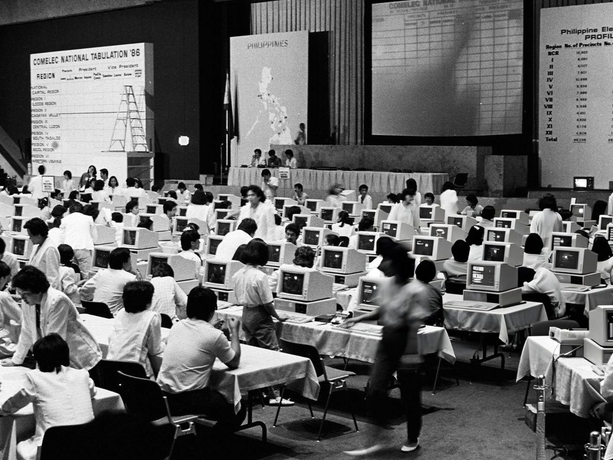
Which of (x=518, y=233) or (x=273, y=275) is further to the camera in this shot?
(x=518, y=233)

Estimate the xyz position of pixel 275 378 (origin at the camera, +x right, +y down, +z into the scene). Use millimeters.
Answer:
(-207, 982, 5883)

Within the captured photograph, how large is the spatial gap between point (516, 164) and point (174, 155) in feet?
31.1

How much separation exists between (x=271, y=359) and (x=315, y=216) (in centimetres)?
645

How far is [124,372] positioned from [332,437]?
1.72m

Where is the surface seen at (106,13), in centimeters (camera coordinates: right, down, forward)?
(-579, -628, 2572)

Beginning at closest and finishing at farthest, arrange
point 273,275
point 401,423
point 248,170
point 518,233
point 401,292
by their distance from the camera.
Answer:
point 401,292
point 401,423
point 273,275
point 518,233
point 248,170

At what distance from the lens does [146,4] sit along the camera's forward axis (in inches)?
923

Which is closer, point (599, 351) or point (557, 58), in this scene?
point (599, 351)

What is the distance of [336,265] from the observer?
30.2 ft

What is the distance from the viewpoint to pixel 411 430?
19.6 ft

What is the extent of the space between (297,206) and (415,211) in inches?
71.3

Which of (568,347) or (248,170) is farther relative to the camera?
(248,170)

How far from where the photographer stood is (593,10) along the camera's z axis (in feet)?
61.8

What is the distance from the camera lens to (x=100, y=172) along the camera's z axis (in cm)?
2149

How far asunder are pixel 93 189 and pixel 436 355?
38.7 feet

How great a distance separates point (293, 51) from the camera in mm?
22622

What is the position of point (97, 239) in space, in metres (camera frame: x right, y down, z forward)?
(-2.94, 0.13, 12.48)

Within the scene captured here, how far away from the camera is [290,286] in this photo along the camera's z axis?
781 centimetres

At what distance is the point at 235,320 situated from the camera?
644 cm

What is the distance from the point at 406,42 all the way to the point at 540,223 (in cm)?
1052

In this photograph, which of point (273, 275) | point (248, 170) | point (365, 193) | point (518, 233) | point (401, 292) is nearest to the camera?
point (401, 292)

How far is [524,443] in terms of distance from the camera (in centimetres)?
622
